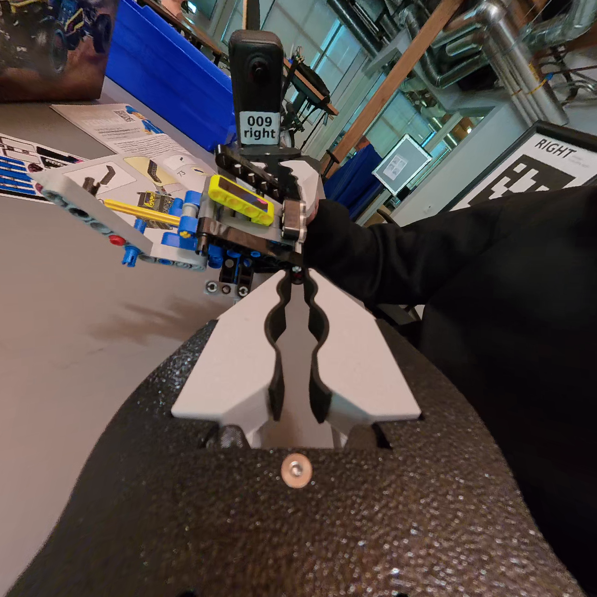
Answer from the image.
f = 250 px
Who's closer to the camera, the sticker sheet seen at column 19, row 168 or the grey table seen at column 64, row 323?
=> The grey table is nearer.
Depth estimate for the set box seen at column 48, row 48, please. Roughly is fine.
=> About 228 mm from the camera.
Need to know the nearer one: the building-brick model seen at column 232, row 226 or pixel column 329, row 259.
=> The building-brick model seen at column 232, row 226, it seems.
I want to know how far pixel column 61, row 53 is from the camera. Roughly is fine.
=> Somewhere near 242 mm.
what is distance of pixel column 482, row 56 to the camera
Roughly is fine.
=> It's about 3113 mm away.
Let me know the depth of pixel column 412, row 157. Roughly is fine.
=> Roughly 1721 mm from the viewpoint.
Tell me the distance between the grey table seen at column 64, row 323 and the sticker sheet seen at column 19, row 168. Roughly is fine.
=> roughly 144 mm
